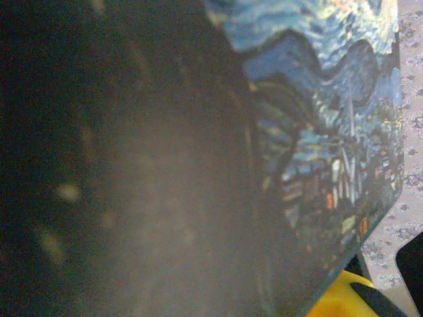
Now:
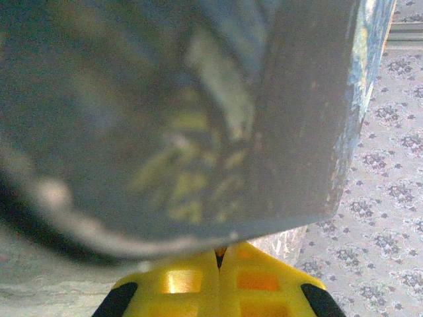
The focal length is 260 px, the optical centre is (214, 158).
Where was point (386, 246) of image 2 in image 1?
out of view
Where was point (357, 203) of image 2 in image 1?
[421, 118]
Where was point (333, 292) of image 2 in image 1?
[407, 221]
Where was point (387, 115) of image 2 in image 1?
out of view
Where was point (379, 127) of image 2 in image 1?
out of view
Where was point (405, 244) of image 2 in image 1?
out of view
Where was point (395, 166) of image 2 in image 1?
out of view
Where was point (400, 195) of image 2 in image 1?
out of view
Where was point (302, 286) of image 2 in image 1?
on the gripper
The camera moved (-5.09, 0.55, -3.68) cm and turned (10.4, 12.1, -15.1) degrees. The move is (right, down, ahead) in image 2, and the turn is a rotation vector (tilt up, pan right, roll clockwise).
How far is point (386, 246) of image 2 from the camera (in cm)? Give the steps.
Same point in image 1: out of view, so can't triangulate
Estimated depth ~ 56.4 cm
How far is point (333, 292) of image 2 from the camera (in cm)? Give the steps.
Same point in image 1: (407, 221)
Lens distortion: small
Corrected for the turn = (407, 221) rotated by (-10.4, -12.1, 15.1) degrees = (317, 303)
Disparity in x = 317 - 333 = -16 px
Pixels from centre = 317 - 214 = 103 px
Depth = (focal length * move right - pixels from centre * move ahead) / disparity = (260 * (-5.09) - 103 * (-3.68)) / (-16) = (-1323.4 - (-379.04)) / (-16) = -944.36 / (-16) = 59.0 cm
